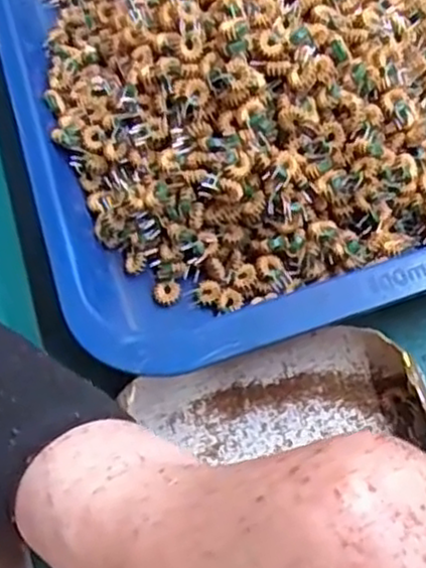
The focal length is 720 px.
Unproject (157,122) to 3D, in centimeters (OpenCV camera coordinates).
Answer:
(-2.5, -7.7, 35.9)

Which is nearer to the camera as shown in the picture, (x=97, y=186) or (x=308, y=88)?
(x=308, y=88)

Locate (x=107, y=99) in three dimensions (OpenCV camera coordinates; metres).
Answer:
(-0.052, -0.094, 0.388)

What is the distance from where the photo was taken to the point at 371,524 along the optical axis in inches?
5.61

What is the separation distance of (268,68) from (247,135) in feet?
0.103

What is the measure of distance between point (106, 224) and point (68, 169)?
0.127ft

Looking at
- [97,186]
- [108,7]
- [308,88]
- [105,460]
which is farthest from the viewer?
[108,7]

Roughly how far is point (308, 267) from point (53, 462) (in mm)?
171

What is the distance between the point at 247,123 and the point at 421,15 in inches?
5.02

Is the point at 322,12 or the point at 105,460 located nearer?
the point at 105,460

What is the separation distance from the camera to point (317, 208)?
345 mm

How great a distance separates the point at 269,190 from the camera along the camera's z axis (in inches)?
13.24

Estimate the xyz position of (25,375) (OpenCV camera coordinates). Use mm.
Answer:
(-62, 31, 252)

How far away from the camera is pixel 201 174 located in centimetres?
33.7

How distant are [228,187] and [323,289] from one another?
0.208 feet

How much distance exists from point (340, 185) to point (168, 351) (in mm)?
110

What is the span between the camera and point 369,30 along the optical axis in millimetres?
342

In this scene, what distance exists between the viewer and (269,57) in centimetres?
33.3

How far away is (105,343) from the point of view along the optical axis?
0.316 meters

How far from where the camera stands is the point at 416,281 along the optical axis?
311 mm

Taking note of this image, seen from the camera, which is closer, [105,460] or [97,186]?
[105,460]

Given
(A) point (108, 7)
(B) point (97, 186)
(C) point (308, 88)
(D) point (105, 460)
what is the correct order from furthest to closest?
(A) point (108, 7) > (B) point (97, 186) > (C) point (308, 88) > (D) point (105, 460)

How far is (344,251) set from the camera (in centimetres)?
33.9
